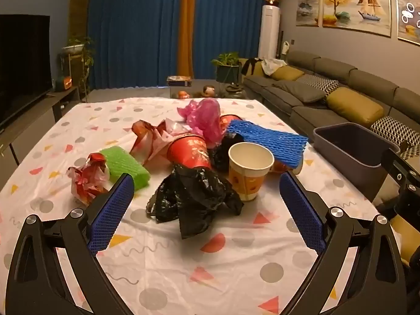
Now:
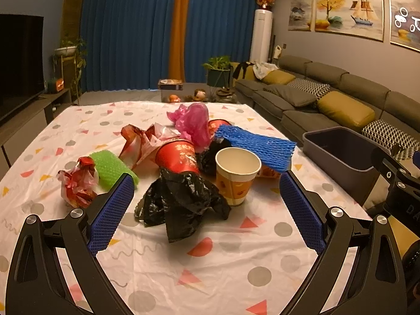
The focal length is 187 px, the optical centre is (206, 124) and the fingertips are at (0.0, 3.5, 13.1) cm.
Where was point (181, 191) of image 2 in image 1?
[195, 186]
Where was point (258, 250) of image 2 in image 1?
[271, 246]
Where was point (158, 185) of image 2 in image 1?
[171, 180]
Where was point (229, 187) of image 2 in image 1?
[242, 182]
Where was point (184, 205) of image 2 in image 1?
[198, 200]
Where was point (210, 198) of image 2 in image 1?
[224, 193]
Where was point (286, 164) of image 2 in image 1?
[299, 159]
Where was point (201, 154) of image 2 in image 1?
[213, 149]
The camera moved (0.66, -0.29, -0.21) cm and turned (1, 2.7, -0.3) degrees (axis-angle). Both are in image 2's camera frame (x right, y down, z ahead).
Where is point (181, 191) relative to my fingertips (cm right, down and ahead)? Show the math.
Same point in image 1: (195, 186)
Lens distortion: small
Corrected for the turn = (195, 186) rotated by (-1, -2.7, 0.3) degrees = (186, 190)
Disparity in x = 186 − 181 = 5 px, too small to triangulate
Estimated depth ≈ 21.1 cm
Right of the camera ≈ -3.0 cm
Down from the camera ≈ 8.0 cm
From the fingertips = (right, down, depth) − fingertips = (-3.0, 8.0, 21.1) − (0.0, 3.5, 13.1) = (-3.0, 4.5, 8.0) cm
Between the fingers? no
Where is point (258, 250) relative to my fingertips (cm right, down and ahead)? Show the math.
Same point in image 1: (271, 246)
Lens distortion: too large to triangulate
Estimated depth ≈ 20.7 cm
Right of the camera ≈ 7.1 cm
Down from the camera ≈ 17.4 cm
From the fingertips = (right, down, depth) − fingertips = (7.1, 17.4, 20.7) − (0.0, 3.5, 13.1) = (7.1, 13.9, 7.6) cm
Between the fingers? no
